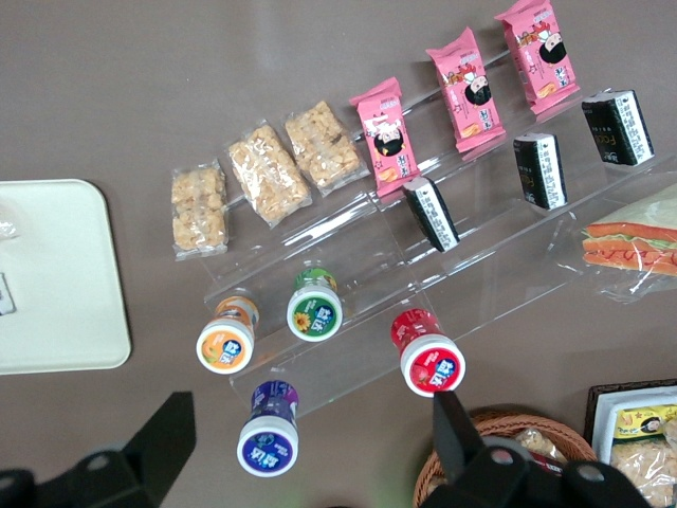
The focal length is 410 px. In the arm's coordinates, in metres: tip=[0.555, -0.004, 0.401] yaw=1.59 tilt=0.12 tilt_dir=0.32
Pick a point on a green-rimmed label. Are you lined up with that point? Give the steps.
Green-rimmed label: pixel (313, 313)
Where the gripper would land: (325, 221)
Gap right in the picture ≈ -0.013 m
Gap up in the picture ≈ -0.066 m
Picture right, in the arm's axes = (cos(yaw), sin(yaw)) = (cos(1.59), sin(1.59)) = (-0.019, 1.000)
Picture up, in the arm's axes = (-sin(yaw), cos(yaw)) = (-1.000, -0.019)
Move = gap right · picture right + gap up · picture up = -0.013 · (-0.019, 1.000) + (-0.066) · (-1.000, -0.019) = (0.066, -0.012) m
Goal = tip + move = (0.555, -0.004) + (0.066, -0.012) = (0.621, -0.016) m
Distance to move = √(0.066² + (-0.012)²) = 0.067 m
Lined up (within 0.02 m)? 0.067 ≥ 0.02, so no
